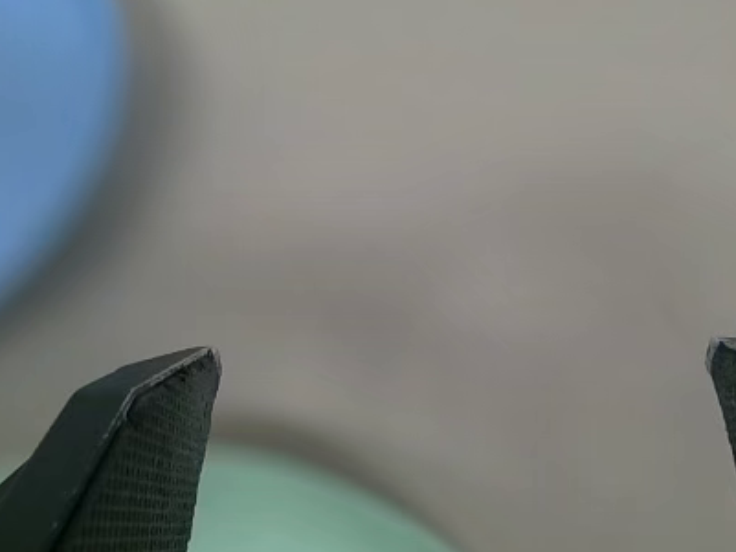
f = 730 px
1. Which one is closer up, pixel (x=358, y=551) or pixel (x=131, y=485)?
Pixel (x=131, y=485).
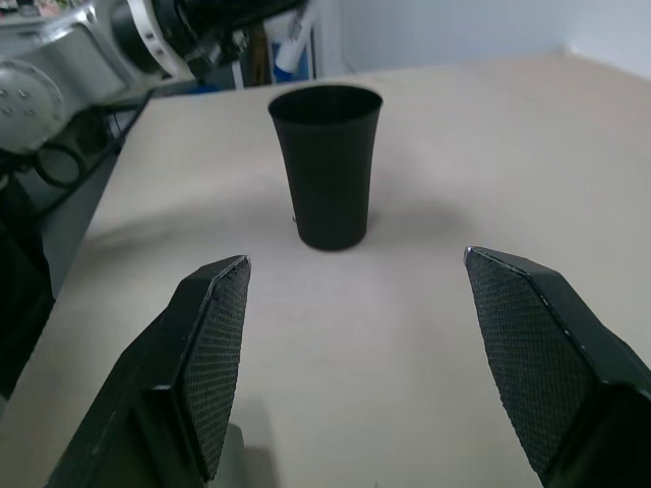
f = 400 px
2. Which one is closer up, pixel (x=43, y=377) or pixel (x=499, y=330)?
Pixel (x=499, y=330).
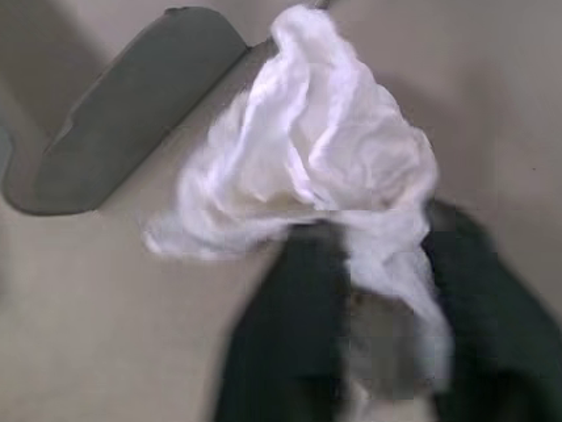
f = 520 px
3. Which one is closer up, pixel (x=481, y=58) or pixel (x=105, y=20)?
Pixel (x=481, y=58).
